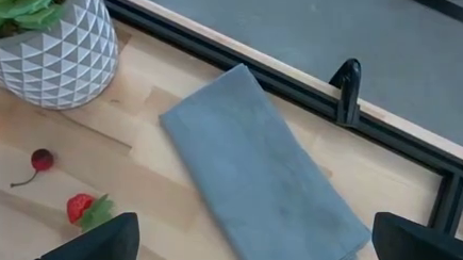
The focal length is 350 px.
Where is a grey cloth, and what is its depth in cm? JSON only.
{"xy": [293, 228], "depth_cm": 36.0}
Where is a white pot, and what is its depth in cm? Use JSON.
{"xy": [54, 63], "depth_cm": 29.9}
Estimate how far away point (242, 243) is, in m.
0.352
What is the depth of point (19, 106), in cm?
37.7
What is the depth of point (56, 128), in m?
0.375
